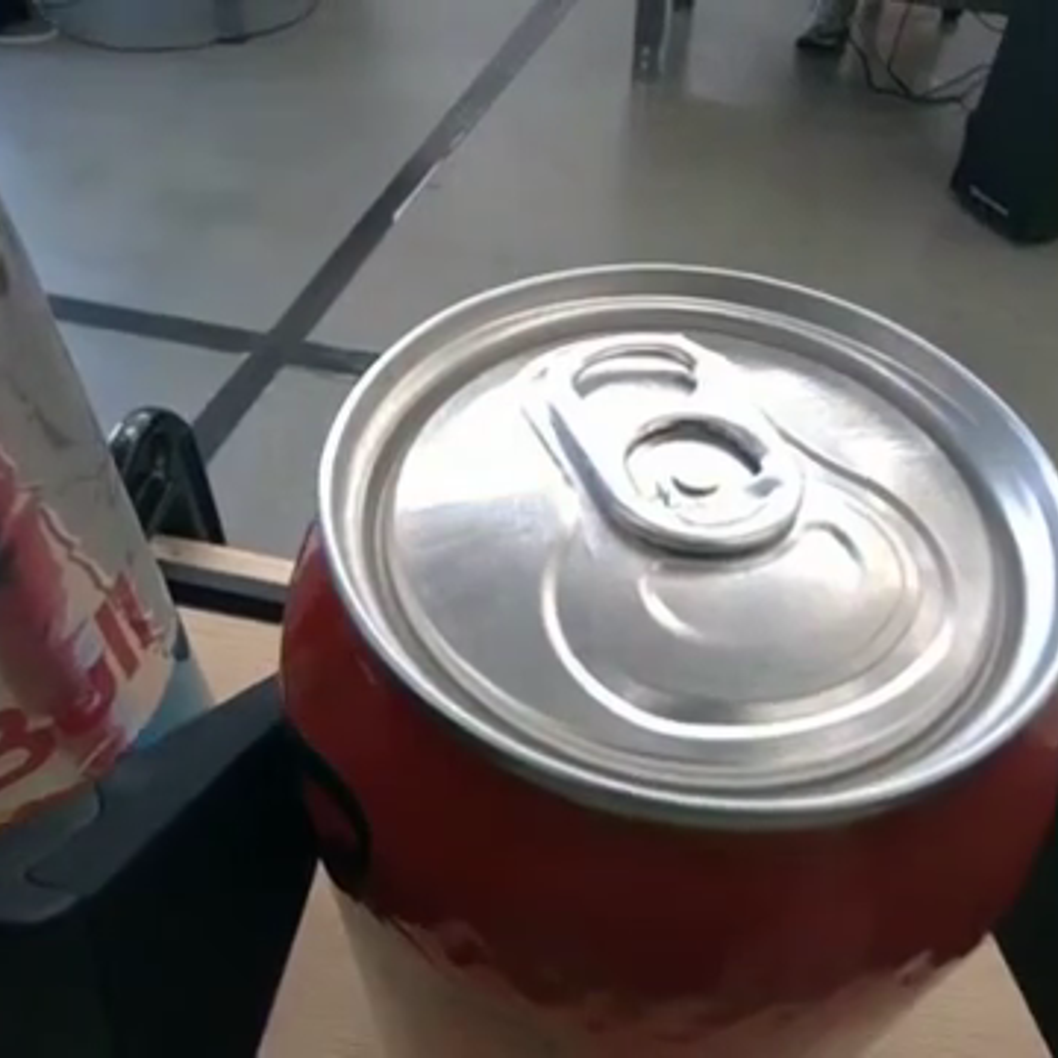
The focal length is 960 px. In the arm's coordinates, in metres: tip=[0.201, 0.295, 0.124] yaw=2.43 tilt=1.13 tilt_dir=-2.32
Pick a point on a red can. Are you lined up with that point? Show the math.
Red can: pixel (686, 589)
Spot straight below the gripper: (634, 705)
Gap right in the picture ~ -0.003 m
Gap up in the picture ~ -0.017 m, ignoring height (the point only appears above the landing spot because of the viewpoint)
Picture right, in the arm's axes = (cos(yaw), sin(yaw)) = (cos(2.43), sin(2.43)) = (-0.757, 0.653)
Picture up, in the arm's axes = (-sin(yaw), cos(yaw)) = (-0.653, -0.757)
Move = gap right * picture right + gap up * picture up = -0.003 * (-0.757, 0.653) + (-0.017) * (-0.653, -0.757) = (0.013, 0.011) m
New position = tip + move = (0.201, 0.295) + (0.013, 0.011) = (0.214, 0.306) m
Distance to move = sqrt(0.013**2 + 0.011**2) = 0.017 m
Lined up (within 0.02 m)? 0.017 < 0.02, so yes
